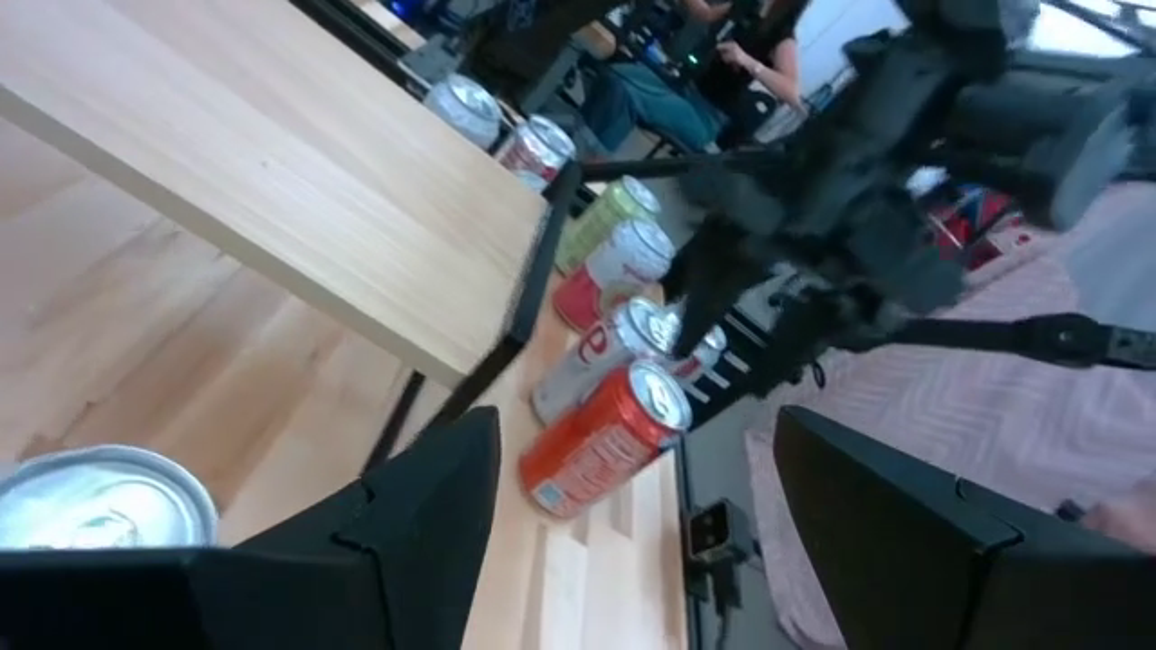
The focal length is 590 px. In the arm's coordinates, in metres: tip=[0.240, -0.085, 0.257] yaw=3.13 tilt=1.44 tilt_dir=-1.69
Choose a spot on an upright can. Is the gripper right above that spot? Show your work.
Upright can: at (100, 497)
Where the gripper would land: below the picture
Gap right in the picture ≈ -0.074 m
Gap up in the picture ≈ 0.024 m
Picture right, in the arm's axes = (cos(yaw), sin(yaw)) = (cos(3.13), sin(3.13)) = (-1.000, 0.012)
Picture up, in the arm's axes = (-sin(yaw), cos(yaw)) = (-0.012, -1.000)
Move = gap right × picture right + gap up × picture up = -0.074 × (-1.000, 0.012) + 0.024 × (-0.012, -1.000) = (0.074, -0.025) m
Target = tip + move = (0.240, -0.085) + (0.074, -0.025) = (0.314, -0.110) m
Distance to move = √(0.074² + (-0.025)²) = 0.078 m
Lined up (within 0.02 m)? 0.078 ≥ 0.02, so no
